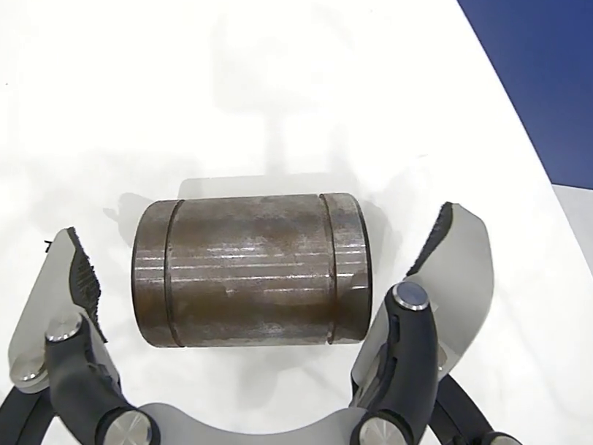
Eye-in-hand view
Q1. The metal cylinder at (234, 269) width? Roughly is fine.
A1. The width across the metal cylinder at (234, 269) works out to 5cm.

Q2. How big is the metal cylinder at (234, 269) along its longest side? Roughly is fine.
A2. The overall length of the metal cylinder at (234, 269) works out to 7cm.

